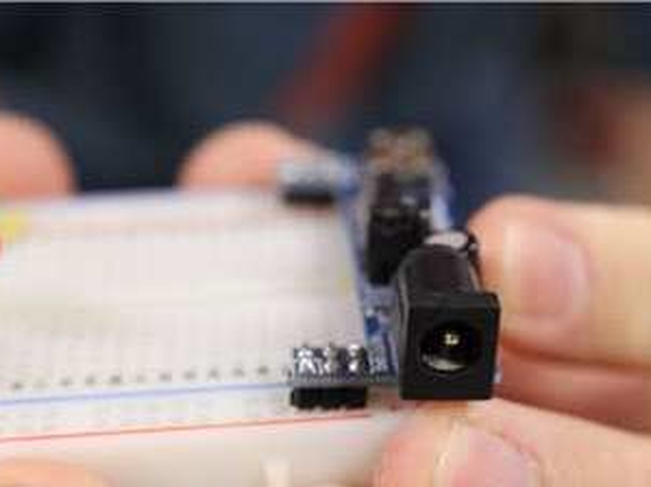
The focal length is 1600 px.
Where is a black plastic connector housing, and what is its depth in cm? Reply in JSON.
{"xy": [443, 327], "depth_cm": 14.4}
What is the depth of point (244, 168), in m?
0.204
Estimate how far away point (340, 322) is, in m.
0.168
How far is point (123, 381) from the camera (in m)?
0.157
